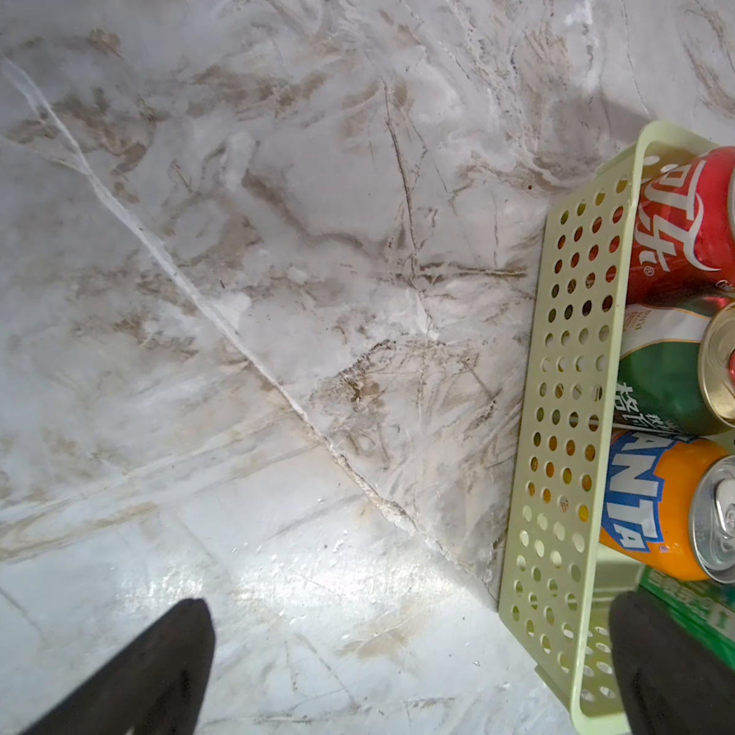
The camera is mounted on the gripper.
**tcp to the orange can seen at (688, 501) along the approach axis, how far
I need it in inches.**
About 3.0 in along the axis.

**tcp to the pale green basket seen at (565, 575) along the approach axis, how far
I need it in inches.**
About 3.5 in along the axis.

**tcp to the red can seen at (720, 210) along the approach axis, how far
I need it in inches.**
About 5.2 in along the axis.

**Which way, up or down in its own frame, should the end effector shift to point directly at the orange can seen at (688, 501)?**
The gripper should go down.

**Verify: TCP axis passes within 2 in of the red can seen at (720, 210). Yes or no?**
No.

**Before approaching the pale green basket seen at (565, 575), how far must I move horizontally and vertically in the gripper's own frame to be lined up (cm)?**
It's 8.2 cm right and 9.5 cm down.

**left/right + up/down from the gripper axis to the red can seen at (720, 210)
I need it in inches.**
It's 5.4 in right and 2.7 in up.

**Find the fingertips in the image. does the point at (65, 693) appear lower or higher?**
The point at (65, 693) is lower in the image.

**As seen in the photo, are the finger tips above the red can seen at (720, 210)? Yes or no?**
No.

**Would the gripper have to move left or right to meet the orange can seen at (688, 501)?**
Confirmed: right.

